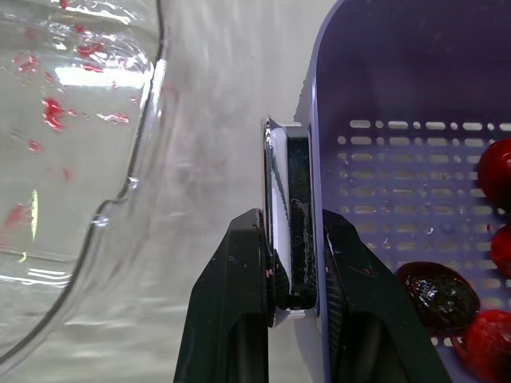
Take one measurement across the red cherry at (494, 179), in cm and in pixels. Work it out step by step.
True size ~ 2.8 cm
Opposite edges: (494, 143), (494, 204)
Size in the image = 204 - 143 = 61 px
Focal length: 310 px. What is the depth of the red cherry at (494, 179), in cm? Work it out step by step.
Depth = focal length * true size / size in the image = 310 * 2.8 / 61 = 14.2 cm
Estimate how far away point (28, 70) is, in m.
0.143
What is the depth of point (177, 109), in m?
0.144
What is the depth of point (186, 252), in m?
0.136
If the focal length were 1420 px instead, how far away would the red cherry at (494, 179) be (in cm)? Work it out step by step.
Depth = focal length * true size / size in the image = 1420 * 2.8 / 61 = 65.2 cm
